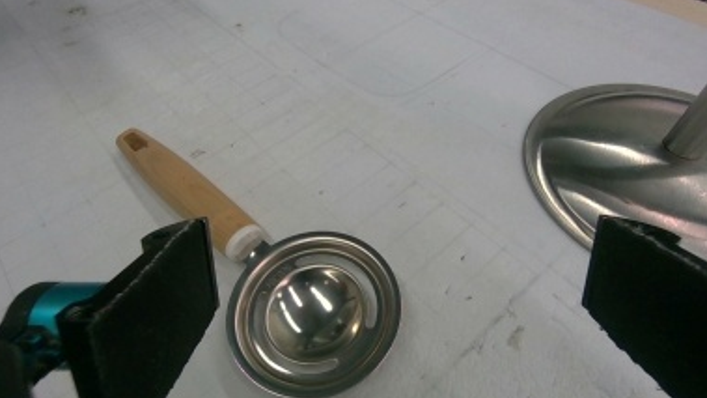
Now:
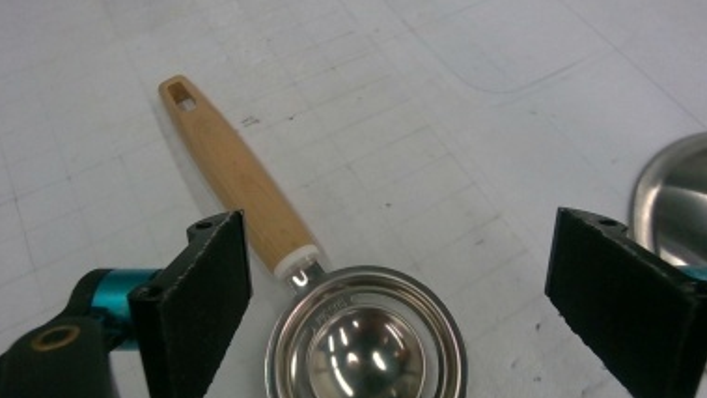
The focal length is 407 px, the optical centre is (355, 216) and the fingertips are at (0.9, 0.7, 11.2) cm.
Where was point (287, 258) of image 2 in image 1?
[233, 237]
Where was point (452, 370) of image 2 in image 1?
[387, 297]
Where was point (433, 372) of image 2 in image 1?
[372, 304]
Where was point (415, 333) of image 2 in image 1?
[352, 277]
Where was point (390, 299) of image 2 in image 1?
[329, 256]
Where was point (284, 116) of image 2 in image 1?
[226, 145]
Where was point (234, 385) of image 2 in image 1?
[202, 358]
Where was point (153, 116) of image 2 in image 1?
[114, 165]
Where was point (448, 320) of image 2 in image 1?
[379, 261]
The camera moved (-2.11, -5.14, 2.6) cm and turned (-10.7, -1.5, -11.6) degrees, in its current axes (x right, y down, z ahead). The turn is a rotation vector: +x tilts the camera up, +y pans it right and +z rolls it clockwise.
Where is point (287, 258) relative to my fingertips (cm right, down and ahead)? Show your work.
Same point in image 1: (233, 237)
Lens distortion: small
Corrected for the turn = (233, 237) rotated by (10.7, 1.5, 11.6) degrees = (249, 137)
Disparity in y = 137 − 258 = -121 px
Pixels from centre = 137 − 216 = -79 px
Depth = (focal length × move down − pixels from centre × move ahead) / disparity = (407 × (-5.14) − (-79) × 2.6) / (-121) = (-2091.98 − (-205.4)) / (-121) = -1886.58 / (-121) = 15.6 cm
Right of the camera = (x − centre x) × depth / focal length = (287 − 355) × 15.6 / 407 = -2.6 cm
Down from the camera = (y − centre y) × depth / focal length = (258 − 216) × 15.6 / 407 = 1.6 cm
From the fingertips = (right, down, depth) − fingertips = (-2.6, 1.6, 15.6) − (0.9, 0.7, 11.2) = (-3.5, 0.9, 4.4) cm
Between the fingers? no
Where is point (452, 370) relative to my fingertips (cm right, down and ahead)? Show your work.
Same point in image 1: (387, 297)
Lens distortion: small
Corrected for the turn = (387, 297) rotated by (10.7, 1.5, 11.6) degrees = (388, 226)
Disparity in y = 226 − 370 = -144 px
Pixels from centre = 226 − 216 = 10 px
Depth = (focal length × move down − pixels from centre × move ahead) / disparity = (407 × (-5.14) − 10 × 2.6) / (-144) = (-2091.98 − 26) / (-144) = -2117.98 / (-144) = 14.7 cm
Right of the camera = (x − centre x) × depth / focal length = (452 − 355) × 14.7 / 407 = 3.5 cm
Down from the camera = (y − centre y) × depth / focal length = (370 − 216) × 14.7 / 407 = 5.6 cm
From the fingertips = (right, down, depth) − fingertips = (3.5, 5.6, 14.7) − (0.9, 0.7, 11.2) = (2.6, 4.9, 3.5) cm
Between the fingers? no
